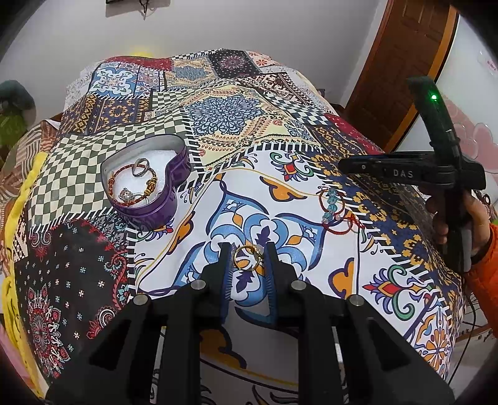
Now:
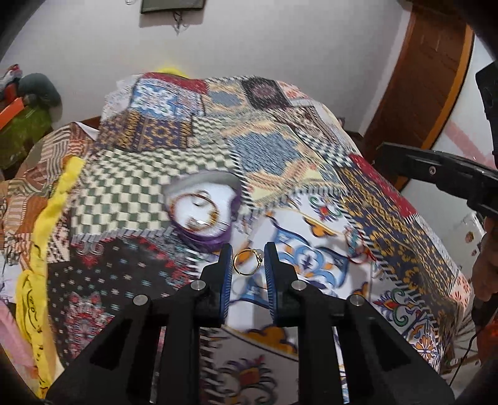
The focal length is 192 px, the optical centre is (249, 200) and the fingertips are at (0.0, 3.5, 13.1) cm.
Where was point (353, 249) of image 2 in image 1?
[331, 214]
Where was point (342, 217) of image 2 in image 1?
[314, 176]
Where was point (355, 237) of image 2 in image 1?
[333, 199]
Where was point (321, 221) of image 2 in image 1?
[284, 181]
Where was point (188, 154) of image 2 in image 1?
[140, 127]
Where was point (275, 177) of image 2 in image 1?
[231, 136]
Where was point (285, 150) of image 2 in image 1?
[246, 109]
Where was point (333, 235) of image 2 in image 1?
[302, 197]
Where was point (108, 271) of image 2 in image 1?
[55, 261]
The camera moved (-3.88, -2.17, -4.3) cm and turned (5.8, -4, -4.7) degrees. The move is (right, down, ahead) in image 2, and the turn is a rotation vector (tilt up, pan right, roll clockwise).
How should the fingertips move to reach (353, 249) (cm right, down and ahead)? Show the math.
Match in image 1: (331, 214)
Lens distortion: too large to triangulate
Depth by eye ≈ 18.4 cm
Right of the camera ≈ 11.5 cm
Down from the camera ≈ 5.4 cm
From the fingertips = (right, down, depth) - fingertips = (11.5, 5.4, 18.4) - (0.0, 3.5, 13.1) = (11.5, 1.9, 5.3) cm
Would the fingertips close on that exact spot? no
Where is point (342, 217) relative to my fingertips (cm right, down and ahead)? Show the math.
Match in image 1: (314, 176)
Lens distortion: too large to triangulate
Depth by eye ≈ 22.3 cm
Right of the camera ≈ 11.9 cm
Down from the camera ≈ 2.1 cm
From the fingertips = (right, down, depth) - fingertips = (11.9, 2.1, 22.3) - (0.0, 3.5, 13.1) = (11.9, -1.4, 9.2) cm
Would the fingertips close on that exact spot? no
